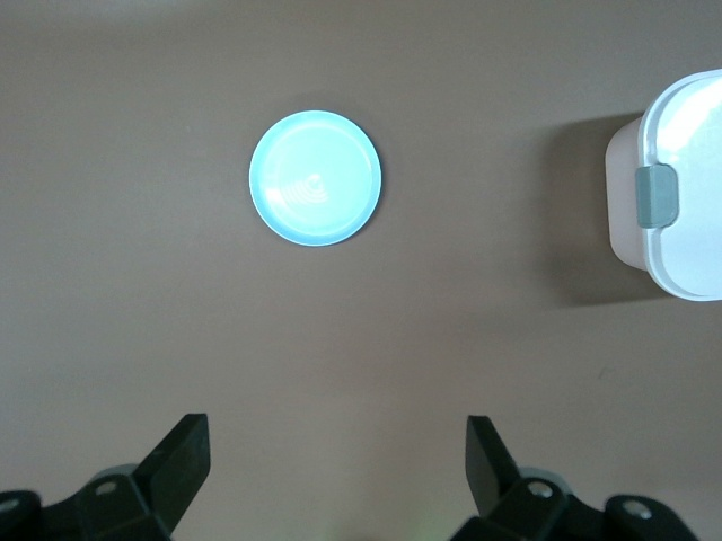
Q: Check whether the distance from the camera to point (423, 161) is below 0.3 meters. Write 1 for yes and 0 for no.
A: 0
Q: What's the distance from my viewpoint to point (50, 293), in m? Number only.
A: 0.672
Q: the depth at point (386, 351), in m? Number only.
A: 0.654
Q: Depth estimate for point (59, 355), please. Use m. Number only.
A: 0.684
